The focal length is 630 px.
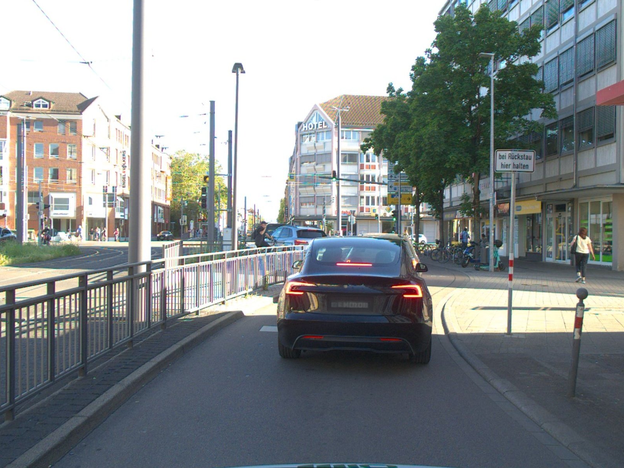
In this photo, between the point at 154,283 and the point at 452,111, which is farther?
the point at 452,111

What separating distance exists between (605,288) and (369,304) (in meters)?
13.8

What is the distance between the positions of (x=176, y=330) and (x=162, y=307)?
402 mm

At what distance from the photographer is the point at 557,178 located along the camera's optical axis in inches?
1238

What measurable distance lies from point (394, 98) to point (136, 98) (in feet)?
99.3

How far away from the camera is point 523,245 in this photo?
3638cm

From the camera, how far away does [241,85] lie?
42.6ft

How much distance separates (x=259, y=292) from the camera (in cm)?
1355

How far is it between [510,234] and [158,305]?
1302 inches

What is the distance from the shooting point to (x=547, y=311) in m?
12.3

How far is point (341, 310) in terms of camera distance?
6.85 metres

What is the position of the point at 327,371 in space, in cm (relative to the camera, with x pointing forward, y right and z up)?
(674, 17, -140)

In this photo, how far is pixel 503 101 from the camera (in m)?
27.6

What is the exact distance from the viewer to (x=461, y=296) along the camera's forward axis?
14843mm

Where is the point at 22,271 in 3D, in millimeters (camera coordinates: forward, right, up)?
(20841, -9554, -1190)

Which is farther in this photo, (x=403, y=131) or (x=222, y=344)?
(x=403, y=131)

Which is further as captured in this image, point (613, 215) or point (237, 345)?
point (613, 215)

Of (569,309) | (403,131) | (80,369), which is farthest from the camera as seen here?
(403,131)

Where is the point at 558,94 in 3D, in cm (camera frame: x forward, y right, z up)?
(3151, 1235, 665)

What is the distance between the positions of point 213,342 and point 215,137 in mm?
24153

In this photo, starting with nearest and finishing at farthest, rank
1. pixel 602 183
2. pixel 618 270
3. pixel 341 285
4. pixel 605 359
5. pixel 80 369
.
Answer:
pixel 80 369 < pixel 341 285 < pixel 605 359 < pixel 618 270 < pixel 602 183

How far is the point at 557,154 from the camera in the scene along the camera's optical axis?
31277 millimetres

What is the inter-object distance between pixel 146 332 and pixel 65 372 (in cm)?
215
